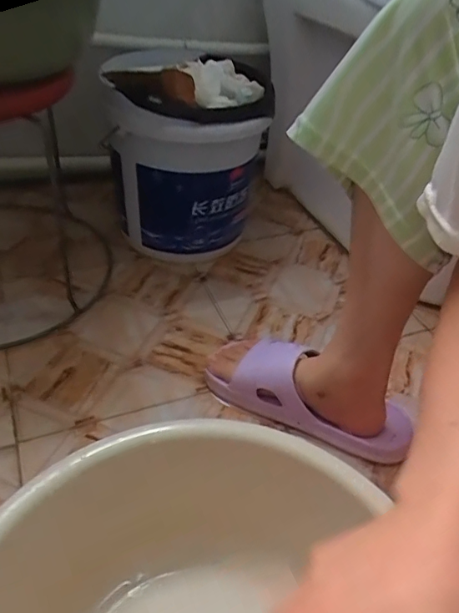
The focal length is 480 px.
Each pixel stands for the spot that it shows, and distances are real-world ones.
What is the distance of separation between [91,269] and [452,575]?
669 millimetres

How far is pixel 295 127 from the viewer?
0.400 metres

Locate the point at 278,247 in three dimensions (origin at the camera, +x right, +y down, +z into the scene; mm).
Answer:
(89, -107, 870)

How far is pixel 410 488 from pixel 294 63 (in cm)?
78.1

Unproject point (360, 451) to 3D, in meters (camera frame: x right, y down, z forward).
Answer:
(0.152, 0.169, 0.560)

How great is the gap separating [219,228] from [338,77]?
1.369 ft

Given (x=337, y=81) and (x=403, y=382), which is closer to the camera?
(x=337, y=81)

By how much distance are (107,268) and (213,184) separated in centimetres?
23.1

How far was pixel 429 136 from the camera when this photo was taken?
0.361 metres

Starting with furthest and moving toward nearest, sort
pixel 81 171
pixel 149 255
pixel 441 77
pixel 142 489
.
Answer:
1. pixel 81 171
2. pixel 149 255
3. pixel 142 489
4. pixel 441 77

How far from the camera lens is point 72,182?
0.905 metres

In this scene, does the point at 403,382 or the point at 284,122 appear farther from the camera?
the point at 284,122

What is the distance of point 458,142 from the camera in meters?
0.303

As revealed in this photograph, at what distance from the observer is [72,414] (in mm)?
565

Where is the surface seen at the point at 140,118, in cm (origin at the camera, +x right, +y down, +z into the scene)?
(-11.5, -24.3, 62.0)

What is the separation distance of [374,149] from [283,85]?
542mm

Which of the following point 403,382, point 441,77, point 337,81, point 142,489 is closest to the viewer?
point 441,77

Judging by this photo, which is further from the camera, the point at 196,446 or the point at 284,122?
the point at 284,122

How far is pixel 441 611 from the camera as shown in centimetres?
22.0

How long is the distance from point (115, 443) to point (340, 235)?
2.106ft

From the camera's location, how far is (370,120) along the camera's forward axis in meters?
0.384

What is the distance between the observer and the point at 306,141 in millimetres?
403

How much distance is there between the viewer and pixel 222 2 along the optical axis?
0.880m
